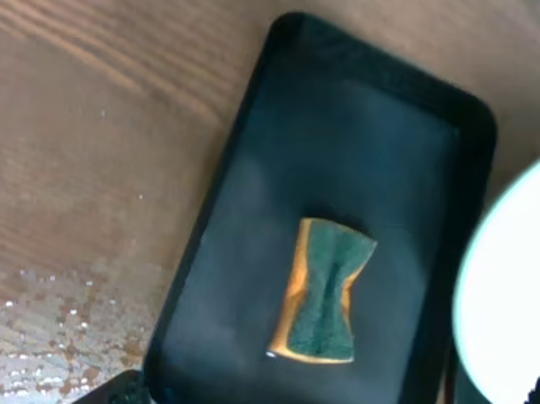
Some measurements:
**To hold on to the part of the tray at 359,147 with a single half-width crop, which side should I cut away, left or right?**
left

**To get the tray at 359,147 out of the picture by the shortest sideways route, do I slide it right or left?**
right

